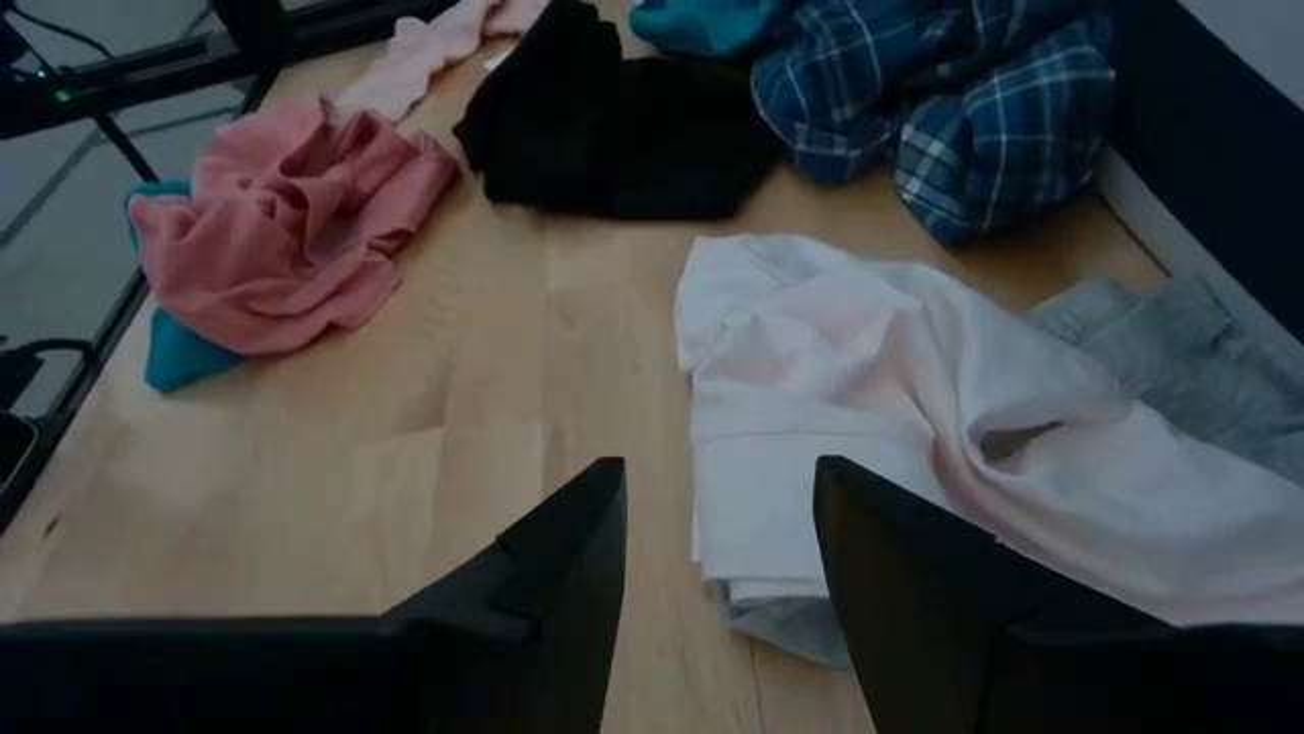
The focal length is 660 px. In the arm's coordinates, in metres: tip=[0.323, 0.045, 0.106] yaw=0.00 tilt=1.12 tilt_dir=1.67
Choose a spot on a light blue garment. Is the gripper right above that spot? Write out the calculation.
Light blue garment: pixel (184, 359)
Where the gripper would land: (768, 689)
Gap right in the picture: about -0.265 m
Gap up in the picture: about 0.160 m
Picture right, in the arm's axes = (cos(yaw), sin(yaw)) = (cos(0.00), sin(0.00)) = (1.000, 0.000)
Picture up, in the arm's axes = (-sin(yaw), cos(yaw)) = (0.000, 1.000)
Move = gap right * picture right + gap up * picture up = -0.265 * (1.000, 0.000) + 0.160 * (0.000, 1.000) = (-0.265, 0.160) m
Target = tip + move = (0.323, 0.045) + (-0.265, 0.160) = (0.058, 0.205) m
Length of the move = sqrt((-0.265)^2 + 0.160^2) = 0.310 m
Lined up (within 0.02 m)? 0.310 >= 0.02, so no
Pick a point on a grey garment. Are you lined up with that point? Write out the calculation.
Grey garment: pixel (1188, 363)
Where the gripper would land: (768, 689)
Gap right in the picture: about 0.148 m
Gap up in the picture: about 0.087 m
Picture right, in the arm's axes = (cos(yaw), sin(yaw)) = (cos(0.00), sin(0.00)) = (1.000, 0.000)
Picture up, in the arm's axes = (-sin(yaw), cos(yaw)) = (0.000, 1.000)
Move = gap right * picture right + gap up * picture up = 0.148 * (1.000, 0.000) + 0.087 * (0.000, 1.000) = (0.148, 0.087) m
Target = tip + move = (0.323, 0.045) + (0.148, 0.087) = (0.471, 0.132) m
Length of the move = sqrt(0.148^2 + 0.087^2) = 0.172 m
Lined up (within 0.02 m)? 0.172 >= 0.02, so no
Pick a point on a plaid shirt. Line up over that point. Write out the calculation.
Plaid shirt: pixel (962, 84)
Where the gripper would land: (768, 689)
Gap right in the picture: about 0.115 m
Gap up in the picture: about 0.229 m
Picture right, in the arm's axes = (cos(yaw), sin(yaw)) = (cos(0.00), sin(0.00)) = (1.000, 0.000)
Picture up, in the arm's axes = (-sin(yaw), cos(yaw)) = (0.000, 1.000)
Move = gap right * picture right + gap up * picture up = 0.115 * (1.000, 0.000) + 0.229 * (0.000, 1.000) = (0.115, 0.229) m
Target = tip + move = (0.323, 0.045) + (0.115, 0.229) = (0.438, 0.274) m
Length of the move = sqrt(0.115^2 + 0.229^2) = 0.256 m
Lined up already (within 0.02 m)? 0.256 >= 0.02, so no
